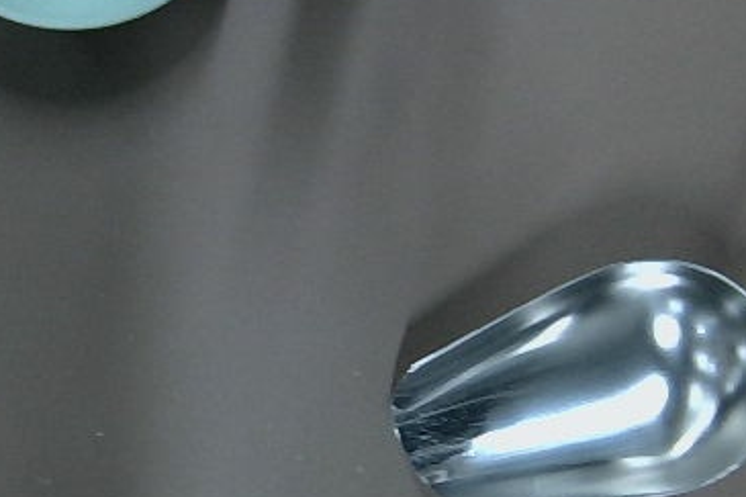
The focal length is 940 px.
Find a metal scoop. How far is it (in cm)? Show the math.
Pixel: (632, 383)
Edge pixels: (629, 265), (660, 496)
Size in the image = √((660 - 629)² + (496 - 265)²) = 233 px
True size ≈ 9.5 cm
Distance = focal length · true size / size in the image = 940 · 9.5 / 233 = 38.3 cm
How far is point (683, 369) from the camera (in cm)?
38.3
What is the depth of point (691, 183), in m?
0.40
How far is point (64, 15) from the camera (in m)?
0.34
